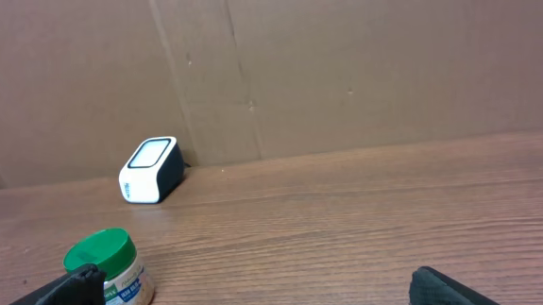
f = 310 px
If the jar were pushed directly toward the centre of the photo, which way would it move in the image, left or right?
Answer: Right
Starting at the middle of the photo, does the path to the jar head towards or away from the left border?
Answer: Towards
